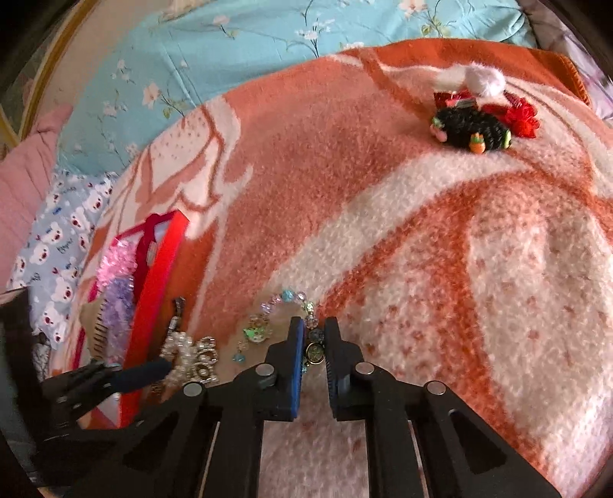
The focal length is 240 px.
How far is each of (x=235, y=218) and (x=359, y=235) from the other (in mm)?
152

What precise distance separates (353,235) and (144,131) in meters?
0.594

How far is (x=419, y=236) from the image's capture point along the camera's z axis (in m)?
0.129

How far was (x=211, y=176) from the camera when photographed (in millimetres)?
332

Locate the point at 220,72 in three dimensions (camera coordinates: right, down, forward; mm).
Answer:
(-181, -377, 329)

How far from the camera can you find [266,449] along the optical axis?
0.302 feet

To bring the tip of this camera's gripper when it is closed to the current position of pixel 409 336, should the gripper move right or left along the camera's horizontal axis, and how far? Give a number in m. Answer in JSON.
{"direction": "right", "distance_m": 0.046}

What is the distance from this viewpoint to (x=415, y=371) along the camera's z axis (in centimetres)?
9.2

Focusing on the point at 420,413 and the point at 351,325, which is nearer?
the point at 420,413

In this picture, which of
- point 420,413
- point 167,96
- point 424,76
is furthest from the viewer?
point 167,96

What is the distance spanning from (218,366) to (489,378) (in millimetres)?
157

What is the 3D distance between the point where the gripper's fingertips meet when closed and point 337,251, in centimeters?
5.1

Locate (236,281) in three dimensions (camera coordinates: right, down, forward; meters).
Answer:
(-0.059, 0.015, 0.182)

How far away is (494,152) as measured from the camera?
0.131 metres

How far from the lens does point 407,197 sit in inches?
5.70

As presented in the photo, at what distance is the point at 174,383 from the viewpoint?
0.465 feet

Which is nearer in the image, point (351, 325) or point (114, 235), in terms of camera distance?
point (351, 325)

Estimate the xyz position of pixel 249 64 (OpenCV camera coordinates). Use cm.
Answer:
(-11.7, -38.0, 32.2)

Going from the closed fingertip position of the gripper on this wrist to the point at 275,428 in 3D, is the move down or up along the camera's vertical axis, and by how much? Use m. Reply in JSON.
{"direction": "down", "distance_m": 0.048}

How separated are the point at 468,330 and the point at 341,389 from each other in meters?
0.070

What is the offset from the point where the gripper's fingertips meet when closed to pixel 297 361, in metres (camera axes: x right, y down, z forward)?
(-0.006, -0.001, -0.048)

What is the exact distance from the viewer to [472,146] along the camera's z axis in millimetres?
134

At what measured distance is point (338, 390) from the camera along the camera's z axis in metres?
0.067

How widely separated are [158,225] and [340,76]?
35.7 centimetres

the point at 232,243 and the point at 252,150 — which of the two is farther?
the point at 252,150

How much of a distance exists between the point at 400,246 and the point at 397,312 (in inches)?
1.57

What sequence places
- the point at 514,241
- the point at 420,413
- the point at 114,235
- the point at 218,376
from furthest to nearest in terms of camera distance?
1. the point at 114,235
2. the point at 218,376
3. the point at 514,241
4. the point at 420,413
